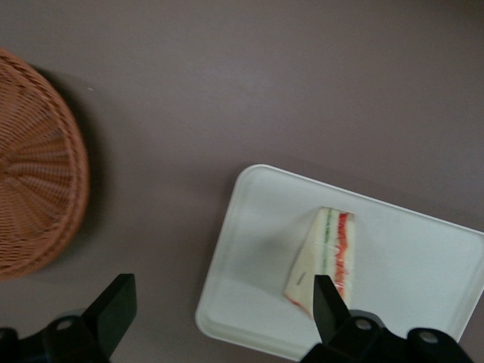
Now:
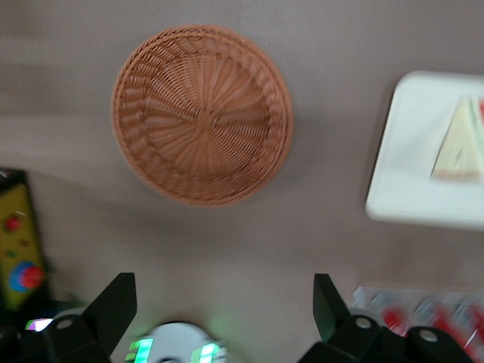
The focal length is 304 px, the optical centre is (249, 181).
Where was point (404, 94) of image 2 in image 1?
[251, 185]
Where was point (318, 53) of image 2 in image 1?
[149, 115]
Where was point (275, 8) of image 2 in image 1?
[104, 53]
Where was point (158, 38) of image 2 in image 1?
out of view
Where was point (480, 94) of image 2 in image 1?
[343, 209]
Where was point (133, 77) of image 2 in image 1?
out of view
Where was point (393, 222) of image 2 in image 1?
[230, 348]
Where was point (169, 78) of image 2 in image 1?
out of view
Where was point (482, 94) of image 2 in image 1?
[341, 207]
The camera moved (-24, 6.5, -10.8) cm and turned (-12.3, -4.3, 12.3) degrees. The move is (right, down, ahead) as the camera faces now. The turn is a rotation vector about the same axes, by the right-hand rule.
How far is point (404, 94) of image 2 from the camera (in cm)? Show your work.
In image 1: (251, 185)
Lens distortion: small
Without the rotation = (251, 185) rotated by (12.3, 4.3, -12.3) degrees = (268, 116)
Parallax in x = 268 − 404 = -136 px
Pixels from centre = 268 − 249 = 19 px
Depth = (focal length × move right − pixels from centre × move ahead) / parallax = (304 × (-24) − 19 × (-10.8)) / (-136) = (-7296 − (-205.2)) / (-136) = -7090.8 / (-136) = 52.1 cm
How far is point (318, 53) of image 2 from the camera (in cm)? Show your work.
In image 1: (149, 115)
Lens distortion: small
Without the rotation = (149, 115) rotated by (12.3, 4.3, -12.3) degrees = (149, 67)
Parallax in x = 149 − 318 = -169 px
Pixels from centre = 149 − 249 = -100 px
Depth = (focal length × move right − pixels from centre × move ahead) / parallax = (304 × (-24) − (-100) × (-10.8)) / (-169) = (-7296 − 1080) / (-169) = -8376 / (-169) = 49.6 cm
